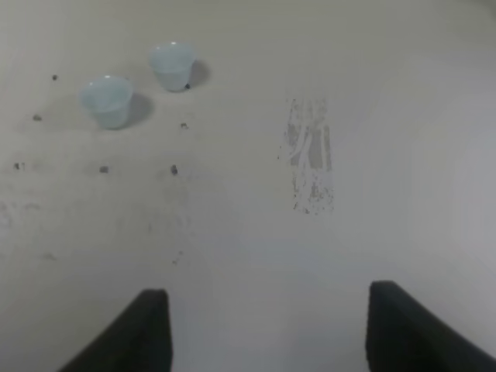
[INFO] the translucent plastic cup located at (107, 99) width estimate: 5 centimetres.
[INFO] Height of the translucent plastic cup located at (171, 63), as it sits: 4 centimetres.
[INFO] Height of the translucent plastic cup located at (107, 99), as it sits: 4 centimetres.
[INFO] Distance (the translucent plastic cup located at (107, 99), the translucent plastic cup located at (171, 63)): 9 centimetres.
